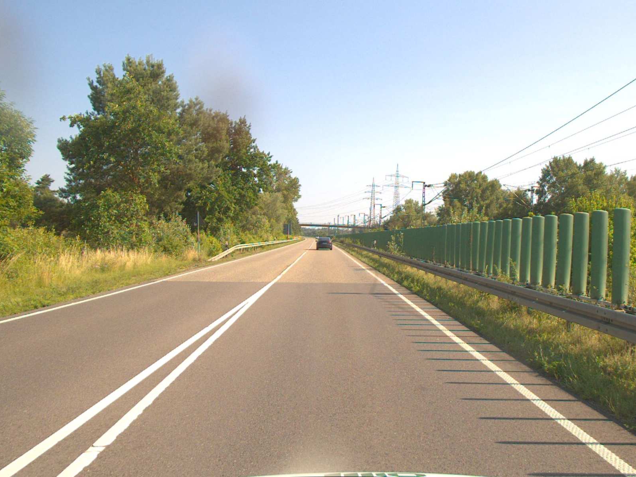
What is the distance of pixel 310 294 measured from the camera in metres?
17.0

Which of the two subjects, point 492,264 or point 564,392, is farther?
point 492,264

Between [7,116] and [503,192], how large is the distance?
6836 cm

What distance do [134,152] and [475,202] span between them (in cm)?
1731

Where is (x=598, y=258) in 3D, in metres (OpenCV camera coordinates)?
(3.93, 0.27, 8.85)

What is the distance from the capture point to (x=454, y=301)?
564 inches

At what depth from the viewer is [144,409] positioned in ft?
19.0

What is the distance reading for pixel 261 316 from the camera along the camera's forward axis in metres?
12.3

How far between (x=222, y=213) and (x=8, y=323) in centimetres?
5038

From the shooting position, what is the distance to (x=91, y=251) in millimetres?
27126

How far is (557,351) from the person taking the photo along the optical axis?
25.9 ft

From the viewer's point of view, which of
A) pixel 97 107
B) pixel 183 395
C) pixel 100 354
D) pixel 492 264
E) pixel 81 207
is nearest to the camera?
pixel 183 395

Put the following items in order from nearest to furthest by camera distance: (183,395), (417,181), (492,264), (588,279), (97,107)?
(183,395) → (588,279) → (492,264) → (97,107) → (417,181)

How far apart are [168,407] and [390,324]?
598cm

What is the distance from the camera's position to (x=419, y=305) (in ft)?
47.2

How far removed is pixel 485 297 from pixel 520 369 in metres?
7.03

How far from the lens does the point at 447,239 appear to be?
1962cm

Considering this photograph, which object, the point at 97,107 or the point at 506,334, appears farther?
the point at 97,107

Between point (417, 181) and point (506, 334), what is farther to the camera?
point (417, 181)

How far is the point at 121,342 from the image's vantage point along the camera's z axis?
363 inches

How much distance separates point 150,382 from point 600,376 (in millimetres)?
4738

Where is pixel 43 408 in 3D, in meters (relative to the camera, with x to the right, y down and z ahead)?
(-2.43, 1.43, 5.79)

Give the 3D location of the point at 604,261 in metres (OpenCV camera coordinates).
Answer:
(4.00, 0.30, 8.83)
